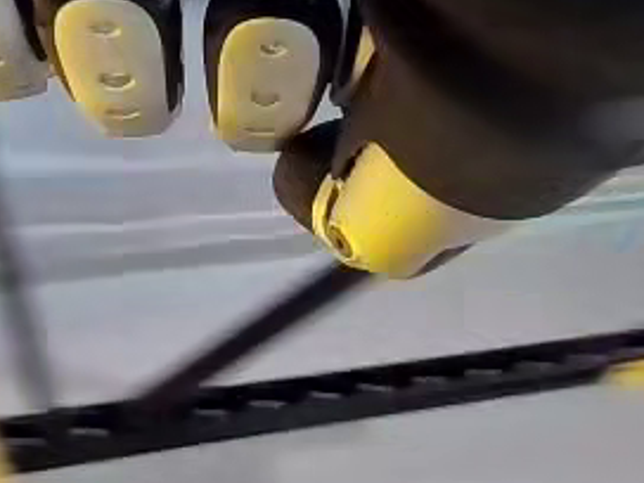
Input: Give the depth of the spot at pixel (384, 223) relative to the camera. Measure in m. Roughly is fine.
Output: 0.11 meters
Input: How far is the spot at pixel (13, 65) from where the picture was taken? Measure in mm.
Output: 124 millimeters
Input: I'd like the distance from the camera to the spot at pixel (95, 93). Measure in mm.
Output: 128 millimeters
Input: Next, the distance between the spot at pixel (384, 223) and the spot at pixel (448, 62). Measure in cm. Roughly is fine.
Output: 4 centimeters
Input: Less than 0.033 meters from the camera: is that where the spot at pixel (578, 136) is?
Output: no
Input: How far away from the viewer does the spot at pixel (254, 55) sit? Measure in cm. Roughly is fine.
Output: 12 centimeters
